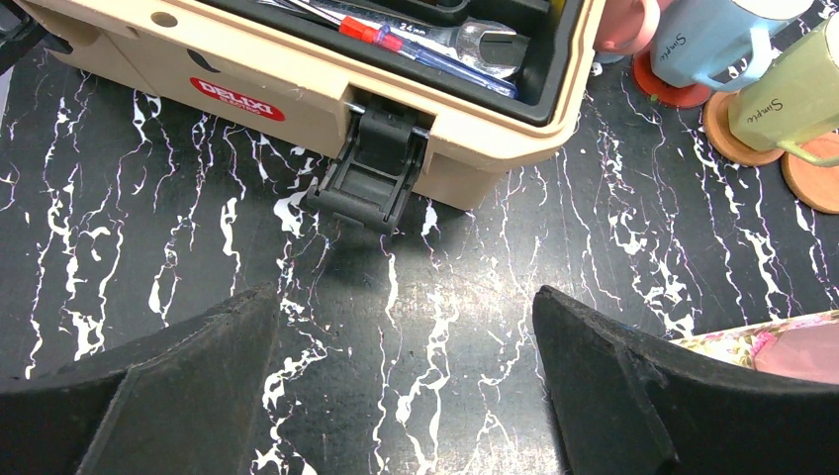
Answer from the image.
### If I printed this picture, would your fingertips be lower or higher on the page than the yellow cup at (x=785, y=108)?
lower

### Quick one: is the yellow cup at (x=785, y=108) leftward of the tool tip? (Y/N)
N

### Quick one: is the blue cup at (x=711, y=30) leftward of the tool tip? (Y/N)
N

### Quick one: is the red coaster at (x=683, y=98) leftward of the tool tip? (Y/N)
N

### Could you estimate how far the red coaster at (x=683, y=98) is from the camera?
about 43.9 cm

